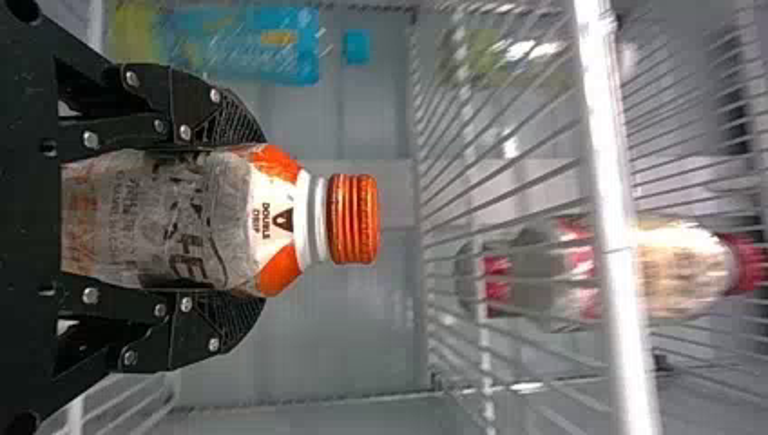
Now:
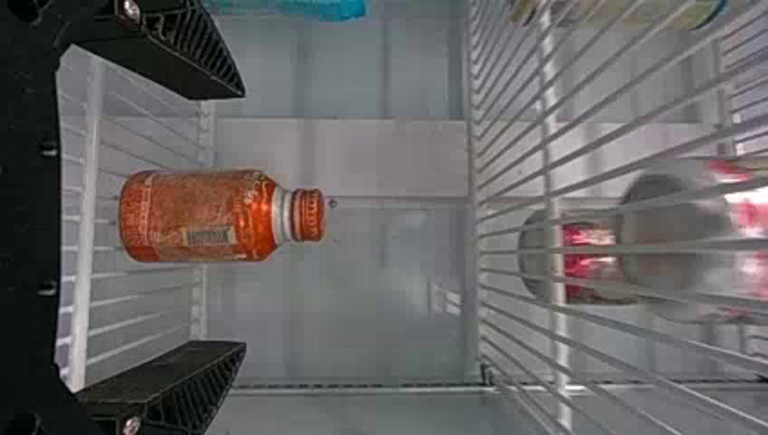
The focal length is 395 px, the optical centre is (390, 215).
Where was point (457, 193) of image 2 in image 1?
[406, 223]
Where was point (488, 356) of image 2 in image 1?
[435, 365]
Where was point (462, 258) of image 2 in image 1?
[413, 279]
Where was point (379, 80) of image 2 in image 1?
[335, 125]
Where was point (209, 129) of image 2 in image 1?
hidden
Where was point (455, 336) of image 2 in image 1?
[408, 348]
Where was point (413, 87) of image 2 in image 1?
[366, 131]
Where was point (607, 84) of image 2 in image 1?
[531, 125]
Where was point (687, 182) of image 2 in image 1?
[544, 237]
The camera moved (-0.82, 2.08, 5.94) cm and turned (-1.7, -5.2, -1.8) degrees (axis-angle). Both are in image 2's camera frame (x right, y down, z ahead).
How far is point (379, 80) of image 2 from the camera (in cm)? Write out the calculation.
In image 1: (335, 125)
Lens distortion: small
Corrected for the turn = (335, 125) rotated by (1.7, 5.2, 1.8) degrees = (374, 112)
Disparity in y = 112 - 80 = 32 px
Pixels from centre = 112 - 215 = -103 px
Depth = (focal length · move down - pixels from centre · move ahead) / disparity = (395 · 2.08 - (-103) · 5.94) / 32 = (821.6 - (-611.82)) / 32 = 1433.42 / 32 = 44.8 cm
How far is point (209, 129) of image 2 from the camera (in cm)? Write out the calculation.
In image 1: hidden, so can't triangulate
Depth ≈ 41.0 cm
